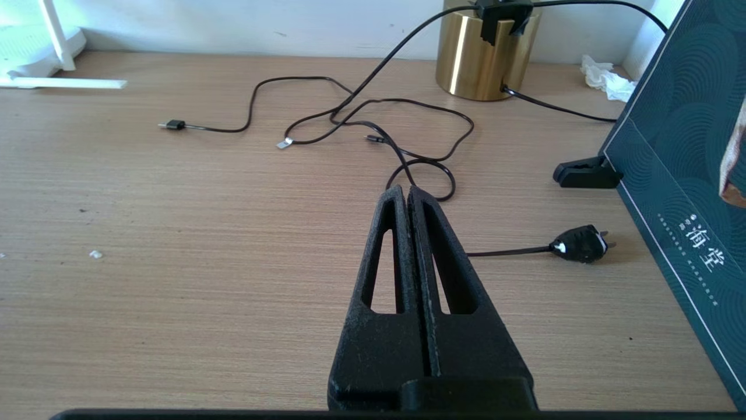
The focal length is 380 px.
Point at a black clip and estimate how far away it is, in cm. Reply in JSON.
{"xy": [586, 172], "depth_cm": 40.3}
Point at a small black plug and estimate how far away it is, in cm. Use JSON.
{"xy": [579, 245], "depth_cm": 34.1}
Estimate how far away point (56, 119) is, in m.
0.468
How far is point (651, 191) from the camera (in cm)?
36.1
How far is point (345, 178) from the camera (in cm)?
40.9
